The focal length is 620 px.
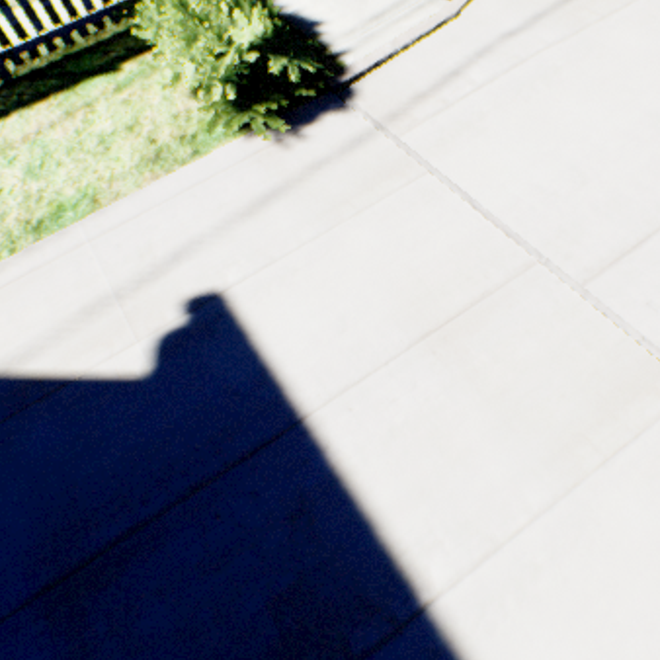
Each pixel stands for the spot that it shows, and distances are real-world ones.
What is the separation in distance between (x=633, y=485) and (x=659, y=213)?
1940 millimetres

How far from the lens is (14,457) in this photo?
4167 millimetres

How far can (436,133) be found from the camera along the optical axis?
5.04 metres

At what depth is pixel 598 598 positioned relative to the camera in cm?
290

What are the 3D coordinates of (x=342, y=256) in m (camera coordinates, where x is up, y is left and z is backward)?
(0.54, -0.11, -4.50)

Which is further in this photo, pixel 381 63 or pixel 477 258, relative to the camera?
pixel 381 63

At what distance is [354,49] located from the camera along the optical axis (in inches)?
233

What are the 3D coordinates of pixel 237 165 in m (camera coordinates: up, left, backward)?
(1.44, 0.78, -5.39)

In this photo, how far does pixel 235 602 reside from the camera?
333cm

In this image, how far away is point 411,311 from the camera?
4.08m

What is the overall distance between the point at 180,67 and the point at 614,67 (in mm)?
4030

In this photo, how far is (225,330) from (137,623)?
5.82 feet

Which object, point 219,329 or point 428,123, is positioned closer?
point 219,329

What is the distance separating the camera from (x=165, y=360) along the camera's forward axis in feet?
14.2

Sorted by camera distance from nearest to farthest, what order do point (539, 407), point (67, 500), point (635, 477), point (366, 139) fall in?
point (635, 477) < point (539, 407) < point (67, 500) < point (366, 139)

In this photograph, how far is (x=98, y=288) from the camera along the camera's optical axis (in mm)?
4882

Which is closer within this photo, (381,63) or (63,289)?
(63,289)

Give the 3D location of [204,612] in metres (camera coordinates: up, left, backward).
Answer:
(-1.39, 0.61, -3.34)

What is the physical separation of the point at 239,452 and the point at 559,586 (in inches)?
74.0

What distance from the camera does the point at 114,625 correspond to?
3.42 metres

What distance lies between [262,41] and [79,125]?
211 cm

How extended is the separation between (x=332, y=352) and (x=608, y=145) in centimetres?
263

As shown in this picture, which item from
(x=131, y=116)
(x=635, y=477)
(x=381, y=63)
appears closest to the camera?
(x=635, y=477)
